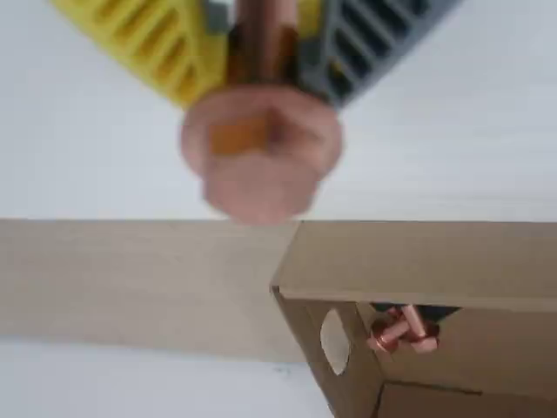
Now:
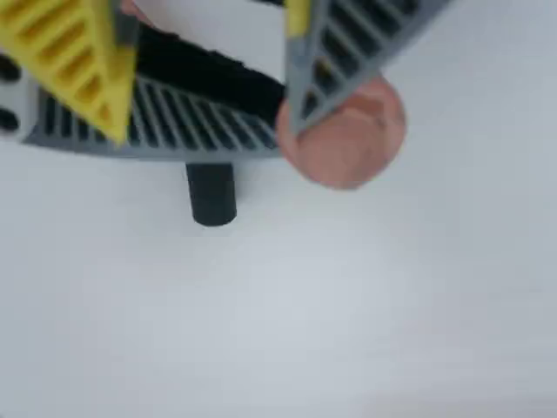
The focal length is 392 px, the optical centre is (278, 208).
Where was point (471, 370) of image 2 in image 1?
out of view
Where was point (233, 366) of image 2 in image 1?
out of view
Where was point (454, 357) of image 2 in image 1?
out of view
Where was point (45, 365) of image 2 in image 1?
out of view
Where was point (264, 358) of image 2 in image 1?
out of view
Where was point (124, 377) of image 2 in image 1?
out of view
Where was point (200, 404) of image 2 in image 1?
out of view
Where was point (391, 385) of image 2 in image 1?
out of view
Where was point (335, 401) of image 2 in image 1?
out of view
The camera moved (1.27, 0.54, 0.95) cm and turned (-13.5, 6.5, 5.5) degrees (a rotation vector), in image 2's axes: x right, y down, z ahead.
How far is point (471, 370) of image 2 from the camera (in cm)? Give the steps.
In image 1: out of view, so can't triangulate
Depth by eye ≈ 27.1 cm
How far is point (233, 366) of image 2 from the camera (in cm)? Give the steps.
In image 1: out of view, so can't triangulate
Depth by eye ≈ 27.4 cm
